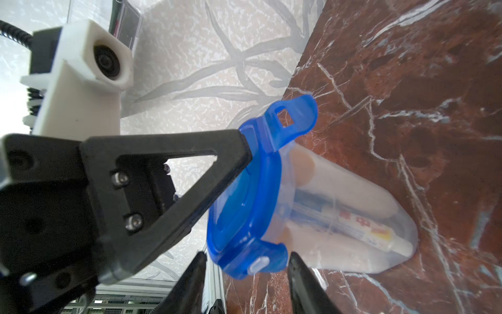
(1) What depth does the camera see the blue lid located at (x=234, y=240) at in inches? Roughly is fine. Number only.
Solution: 4
